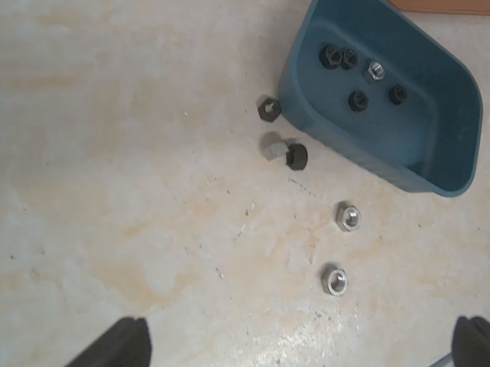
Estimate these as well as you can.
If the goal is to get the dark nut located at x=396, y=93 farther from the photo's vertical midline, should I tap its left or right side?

left

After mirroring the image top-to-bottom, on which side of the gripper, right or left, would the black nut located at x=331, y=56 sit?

right

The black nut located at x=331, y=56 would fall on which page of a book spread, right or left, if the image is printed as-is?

right

